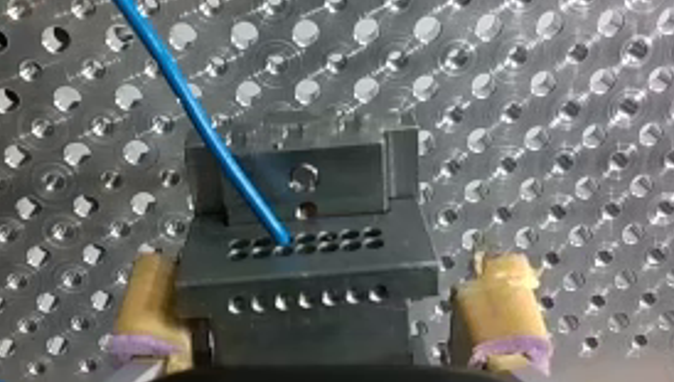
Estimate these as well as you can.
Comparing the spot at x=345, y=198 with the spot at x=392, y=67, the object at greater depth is the spot at x=392, y=67.
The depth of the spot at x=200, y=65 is 24 centimetres.
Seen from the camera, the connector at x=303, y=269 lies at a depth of 12 centimetres.
